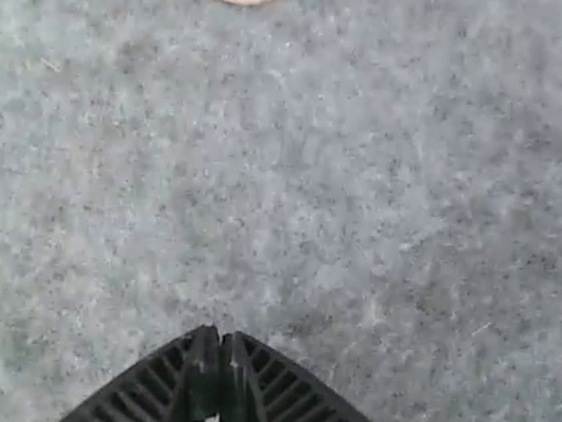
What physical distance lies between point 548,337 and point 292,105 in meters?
0.087

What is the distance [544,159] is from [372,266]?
0.055m

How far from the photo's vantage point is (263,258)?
0.476 ft

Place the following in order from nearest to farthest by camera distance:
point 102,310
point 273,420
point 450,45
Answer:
point 273,420, point 102,310, point 450,45

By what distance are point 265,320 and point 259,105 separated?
0.054 metres

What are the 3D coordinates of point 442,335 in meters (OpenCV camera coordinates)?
(0.040, 0.031, 0.146)

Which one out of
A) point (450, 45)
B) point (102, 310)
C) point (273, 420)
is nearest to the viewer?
point (273, 420)

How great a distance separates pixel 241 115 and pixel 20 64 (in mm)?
55

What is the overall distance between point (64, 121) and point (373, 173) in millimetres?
78

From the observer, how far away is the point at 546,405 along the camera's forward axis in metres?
0.146

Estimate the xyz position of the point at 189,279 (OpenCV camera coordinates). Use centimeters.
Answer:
(-2.2, 1.6, 14.2)

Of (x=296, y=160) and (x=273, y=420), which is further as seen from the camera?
(x=296, y=160)

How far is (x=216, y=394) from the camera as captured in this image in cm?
12.1

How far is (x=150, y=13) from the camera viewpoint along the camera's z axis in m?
0.155

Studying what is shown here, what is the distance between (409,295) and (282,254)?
0.109 ft

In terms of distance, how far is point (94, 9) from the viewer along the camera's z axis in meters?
0.153

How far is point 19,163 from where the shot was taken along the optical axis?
0.468 ft

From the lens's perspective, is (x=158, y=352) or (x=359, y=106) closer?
(x=158, y=352)

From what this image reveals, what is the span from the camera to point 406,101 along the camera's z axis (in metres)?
0.158

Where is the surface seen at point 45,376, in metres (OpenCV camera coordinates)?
(-0.054, 0.038, 0.133)

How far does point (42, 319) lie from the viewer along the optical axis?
0.136 meters

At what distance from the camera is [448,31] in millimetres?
164

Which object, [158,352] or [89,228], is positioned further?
[89,228]
